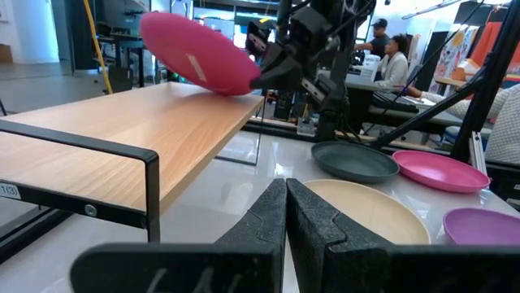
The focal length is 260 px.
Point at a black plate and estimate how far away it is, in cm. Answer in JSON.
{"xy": [351, 161], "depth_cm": 63.2}
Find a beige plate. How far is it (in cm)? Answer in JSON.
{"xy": [372, 208], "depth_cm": 42.5}
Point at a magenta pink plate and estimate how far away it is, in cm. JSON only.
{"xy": [437, 171], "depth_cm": 64.0}
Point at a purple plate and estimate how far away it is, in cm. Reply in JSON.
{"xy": [475, 226], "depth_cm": 43.5}
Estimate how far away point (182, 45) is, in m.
0.353
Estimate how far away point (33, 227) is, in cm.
31.0
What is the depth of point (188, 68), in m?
0.383
